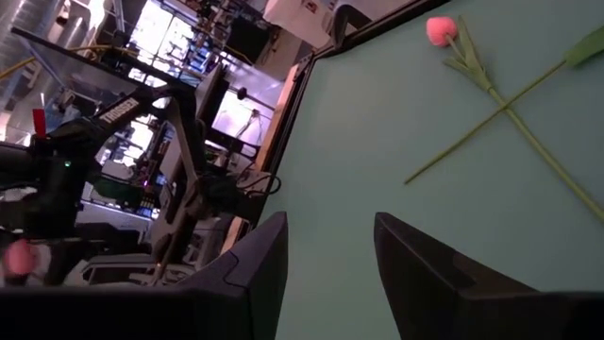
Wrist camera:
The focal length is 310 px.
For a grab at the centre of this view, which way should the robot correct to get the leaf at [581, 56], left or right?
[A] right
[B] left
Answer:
A
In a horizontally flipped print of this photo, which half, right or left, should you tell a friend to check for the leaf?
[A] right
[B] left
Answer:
B
